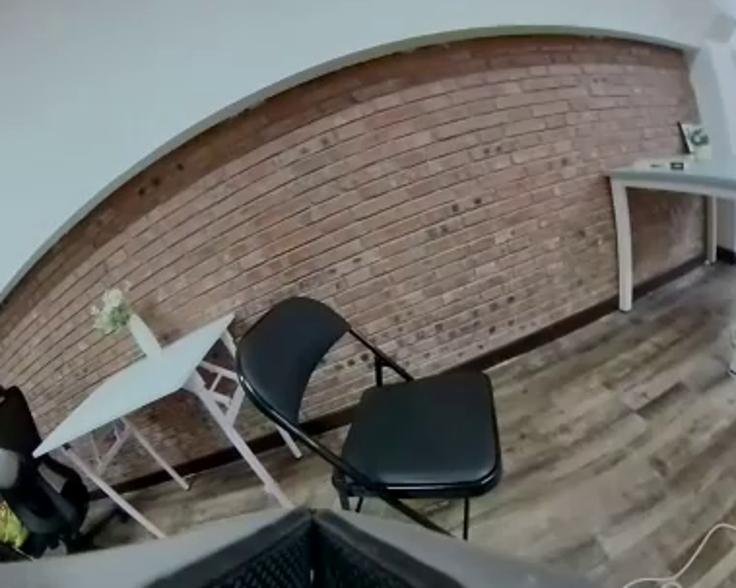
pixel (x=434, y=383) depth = 33.0 inches.
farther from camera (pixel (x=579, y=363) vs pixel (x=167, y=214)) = Pixel (x=579, y=363).
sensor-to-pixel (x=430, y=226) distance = 48.5 inches.
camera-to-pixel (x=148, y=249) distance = 40.6 inches.
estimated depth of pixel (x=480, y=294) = 53.0 inches.
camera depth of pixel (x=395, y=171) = 45.6 inches.
